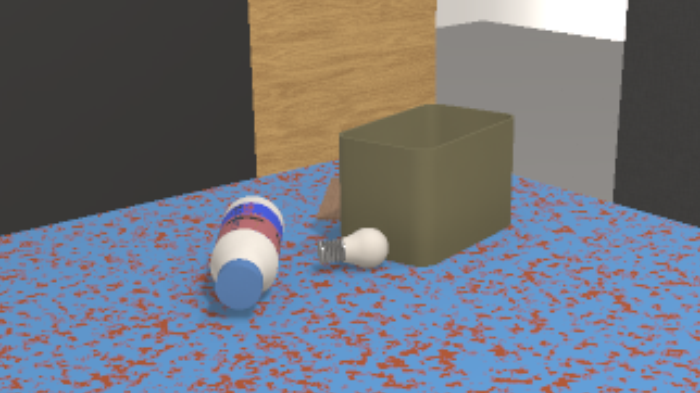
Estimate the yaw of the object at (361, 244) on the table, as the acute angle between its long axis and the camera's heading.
77 degrees

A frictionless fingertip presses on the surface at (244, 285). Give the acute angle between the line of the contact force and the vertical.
90 degrees

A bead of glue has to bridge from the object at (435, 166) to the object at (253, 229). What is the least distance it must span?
4.4 centimeters

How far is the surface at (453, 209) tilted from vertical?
0 degrees

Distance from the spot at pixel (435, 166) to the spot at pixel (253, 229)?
13.5 centimeters

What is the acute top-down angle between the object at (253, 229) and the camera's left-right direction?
90 degrees

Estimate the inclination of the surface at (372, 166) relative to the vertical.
0 degrees

